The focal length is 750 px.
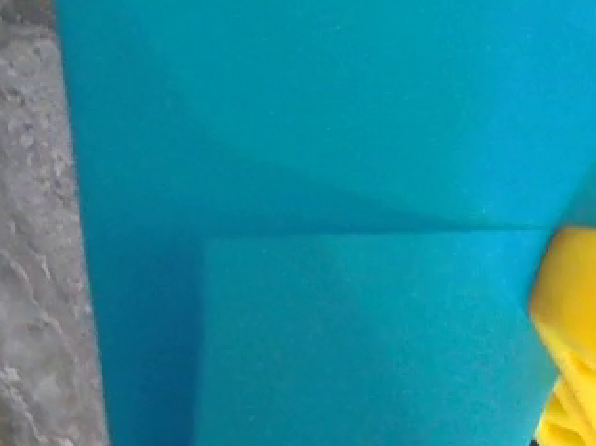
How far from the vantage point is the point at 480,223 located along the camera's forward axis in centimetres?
9.8

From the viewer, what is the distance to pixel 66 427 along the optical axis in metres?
0.25

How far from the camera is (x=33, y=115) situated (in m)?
0.23

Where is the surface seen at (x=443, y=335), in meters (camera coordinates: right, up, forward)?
(0.018, -0.014, 0.092)

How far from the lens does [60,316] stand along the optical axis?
245mm

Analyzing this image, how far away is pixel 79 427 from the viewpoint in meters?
0.25

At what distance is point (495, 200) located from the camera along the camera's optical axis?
10.0 centimetres

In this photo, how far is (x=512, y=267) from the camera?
0.10 metres

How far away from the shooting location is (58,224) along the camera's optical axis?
0.24m

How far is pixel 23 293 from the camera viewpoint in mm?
234
